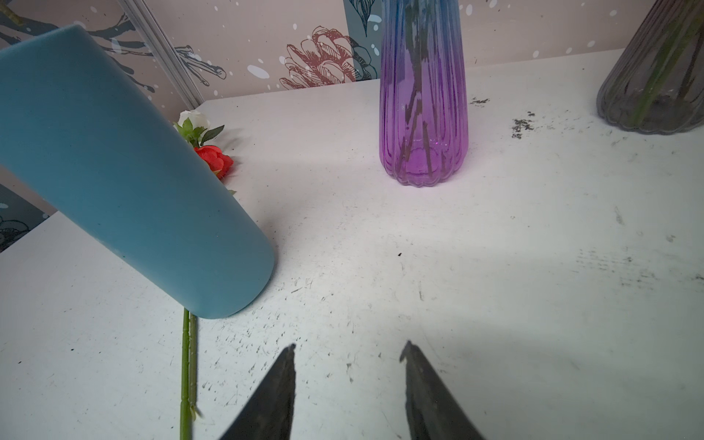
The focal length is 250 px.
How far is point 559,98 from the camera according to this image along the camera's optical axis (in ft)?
1.18

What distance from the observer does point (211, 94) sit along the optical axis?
77.7cm

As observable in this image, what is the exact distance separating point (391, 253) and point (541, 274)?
127mm

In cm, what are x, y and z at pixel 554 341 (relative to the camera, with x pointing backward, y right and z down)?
(-17.4, 14.4, 8.3)

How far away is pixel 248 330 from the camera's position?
0.23m

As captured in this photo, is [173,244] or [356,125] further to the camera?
[356,125]

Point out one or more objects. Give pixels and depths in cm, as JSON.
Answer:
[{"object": "red flower", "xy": [215, 160], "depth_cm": 39.7}, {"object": "blue vase", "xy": [125, 182], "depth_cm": 15.1}]

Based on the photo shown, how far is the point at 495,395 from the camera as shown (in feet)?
0.53

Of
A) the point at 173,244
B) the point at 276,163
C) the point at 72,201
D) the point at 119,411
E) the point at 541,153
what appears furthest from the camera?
the point at 276,163

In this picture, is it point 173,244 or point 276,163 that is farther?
point 276,163

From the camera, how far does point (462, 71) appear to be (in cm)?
23.8

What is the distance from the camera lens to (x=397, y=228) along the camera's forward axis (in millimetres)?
272

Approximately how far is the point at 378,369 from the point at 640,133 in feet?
1.24

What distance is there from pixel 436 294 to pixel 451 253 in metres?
0.04

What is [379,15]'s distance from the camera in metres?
0.51

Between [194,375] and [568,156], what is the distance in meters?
0.44

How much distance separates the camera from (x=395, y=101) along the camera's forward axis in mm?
252

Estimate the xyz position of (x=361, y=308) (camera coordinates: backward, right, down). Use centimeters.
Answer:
(-22.3, 1.0, 7.8)
